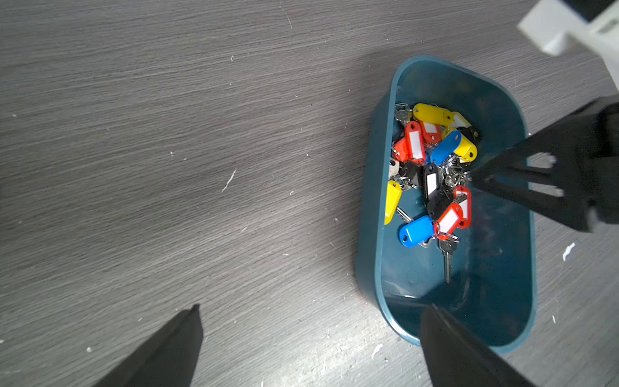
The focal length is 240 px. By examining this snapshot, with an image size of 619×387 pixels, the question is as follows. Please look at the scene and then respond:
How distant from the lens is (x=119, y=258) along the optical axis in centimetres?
19.7

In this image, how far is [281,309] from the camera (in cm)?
22.5

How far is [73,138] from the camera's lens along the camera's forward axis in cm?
20.1

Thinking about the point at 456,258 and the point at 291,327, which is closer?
the point at 291,327

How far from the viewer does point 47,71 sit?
20.4 cm

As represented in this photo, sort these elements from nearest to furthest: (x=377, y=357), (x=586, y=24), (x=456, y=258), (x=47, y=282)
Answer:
(x=586, y=24), (x=47, y=282), (x=377, y=357), (x=456, y=258)

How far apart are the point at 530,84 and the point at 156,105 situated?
51.8cm

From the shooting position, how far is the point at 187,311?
8.9 centimetres

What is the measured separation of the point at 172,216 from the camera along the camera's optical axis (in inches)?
8.36

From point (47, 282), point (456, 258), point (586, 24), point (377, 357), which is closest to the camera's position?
point (586, 24)

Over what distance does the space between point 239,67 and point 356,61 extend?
0.462 feet

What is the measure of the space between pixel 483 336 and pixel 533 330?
145mm

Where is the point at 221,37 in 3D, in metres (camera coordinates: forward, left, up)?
(0.252, 0.094, 0.156)

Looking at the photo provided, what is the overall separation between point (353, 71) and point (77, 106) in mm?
280

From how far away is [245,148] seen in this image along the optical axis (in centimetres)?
24.0

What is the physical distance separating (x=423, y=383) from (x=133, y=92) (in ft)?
1.279

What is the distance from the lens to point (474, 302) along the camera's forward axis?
261mm

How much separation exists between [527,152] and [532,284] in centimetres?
13.2

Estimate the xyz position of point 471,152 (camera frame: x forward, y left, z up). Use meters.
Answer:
(0.289, -0.193, 0.046)

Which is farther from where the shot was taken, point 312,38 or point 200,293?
point 312,38

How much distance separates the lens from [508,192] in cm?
18.2

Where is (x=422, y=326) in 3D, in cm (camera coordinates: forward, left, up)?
(9.8, -4.5, -5.0)
